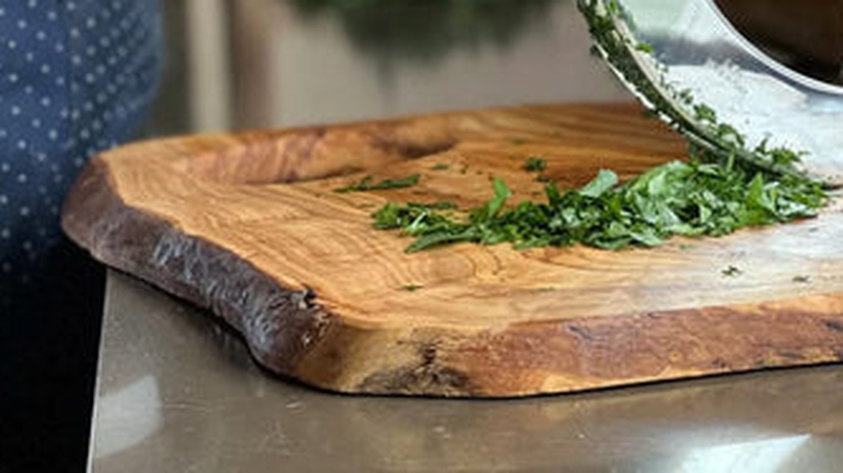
Operator: What is the Euclidean distance between the curved steel blade near <707, 56> and the pile of chopped parsley near <621, 208> (metres)? Reply in plain English.
Robot: 0.09 meters or so.
Operator: Given the live edge wooden board near <603, 302> and the surface at <737, 160>, return the one farther from the camera. Reply in plain English.
Robot: The surface at <737, 160>, by depth.
Operator: How far off is the curved steel blade from whoever took this picture (metres)? Reply in plain English.
Robot: I'd estimate 1.33 meters.
Operator: camera to the pile of chopped parsley distance pls
(Unit: metres) Reply in plain English.
Robot: Maybe 1.28 meters.
Operator: Depth estimate for the surface at <6, 16>, please. (Unit: metres) Reply in plain English.
Robot: Roughly 1.55 meters.
